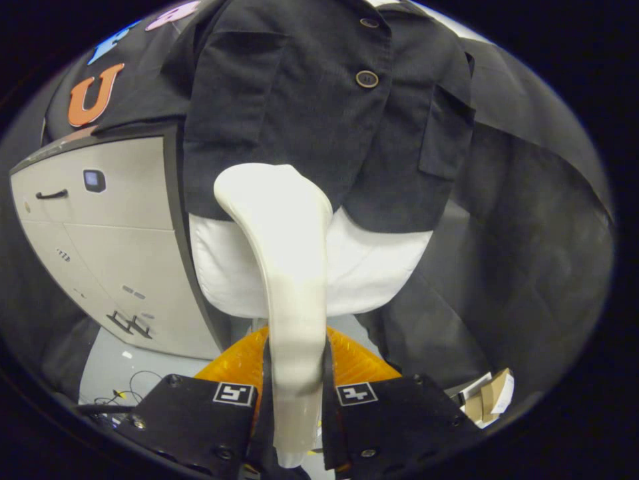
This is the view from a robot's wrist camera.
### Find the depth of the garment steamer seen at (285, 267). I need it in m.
0.11 m

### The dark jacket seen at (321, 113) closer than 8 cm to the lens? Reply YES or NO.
NO

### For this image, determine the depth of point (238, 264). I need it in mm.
228 mm

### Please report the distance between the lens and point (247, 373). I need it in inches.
3 in

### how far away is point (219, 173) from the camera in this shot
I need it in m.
0.17 m

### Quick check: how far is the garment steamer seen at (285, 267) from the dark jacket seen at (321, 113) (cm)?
16 cm

